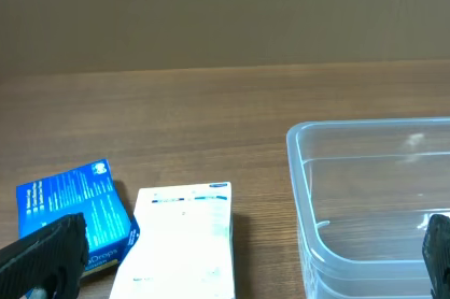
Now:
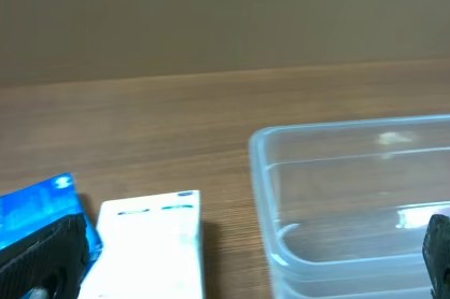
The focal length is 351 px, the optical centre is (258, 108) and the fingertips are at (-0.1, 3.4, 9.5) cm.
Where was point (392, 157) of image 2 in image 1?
[428, 158]
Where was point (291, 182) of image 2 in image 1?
[325, 178]
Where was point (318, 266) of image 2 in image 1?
[358, 264]
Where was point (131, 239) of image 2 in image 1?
[165, 227]
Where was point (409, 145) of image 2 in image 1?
[446, 147]
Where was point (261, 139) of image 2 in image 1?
[297, 134]
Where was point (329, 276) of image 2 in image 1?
[369, 276]
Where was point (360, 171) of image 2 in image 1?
[394, 171]
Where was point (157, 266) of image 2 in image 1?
[190, 255]
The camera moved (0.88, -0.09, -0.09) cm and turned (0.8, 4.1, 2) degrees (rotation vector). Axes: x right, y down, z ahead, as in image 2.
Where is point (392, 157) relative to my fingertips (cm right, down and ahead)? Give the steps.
In image 1: (428, 158)
Lens distortion: small
Corrected for the turn = (428, 158) rotated by (-0.8, -4.1, -2) degrees = (400, 156)
Disparity in x = 400 - 392 = 8 px, too small to triangulate
Depth by eye: about 32.1 cm
Right of the camera = (x - centre x) * depth / focal length = (392 - 258) * 32.1 / 351 = 12.3 cm
Down from the camera = (y - centre y) * depth / focal length = (157 - 108) * 32.1 / 351 = 4.5 cm
From the fingertips = (right, down, depth) - fingertips = (12.3, 4.5, 32.1) - (-0.1, 3.4, 9.5) = (12.4, 1.1, 22.6) cm
Between the fingers? no
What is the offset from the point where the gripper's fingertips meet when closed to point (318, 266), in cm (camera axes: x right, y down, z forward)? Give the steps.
In image 1: (358, 264)
Lens distortion: small, but there's too little parallax to triangulate reliably
Depth by eye: about 17.1 cm
Right of the camera = (x - centre x) * depth / focal length = (318 - 258) * 17.1 / 351 = 2.9 cm
Down from the camera = (y - centre y) * depth / focal length = (266 - 108) * 17.1 / 351 = 7.7 cm
From the fingertips = (right, down, depth) - fingertips = (2.9, 7.7, 17.1) - (-0.1, 3.4, 9.5) = (3.0, 4.3, 7.6) cm
Between the fingers? no
